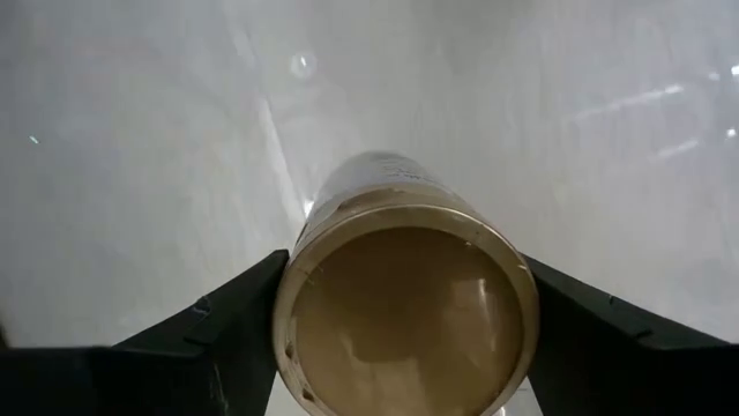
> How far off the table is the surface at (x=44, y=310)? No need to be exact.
approximately 0 millimeters
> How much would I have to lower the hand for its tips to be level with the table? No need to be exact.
approximately 209 millimeters
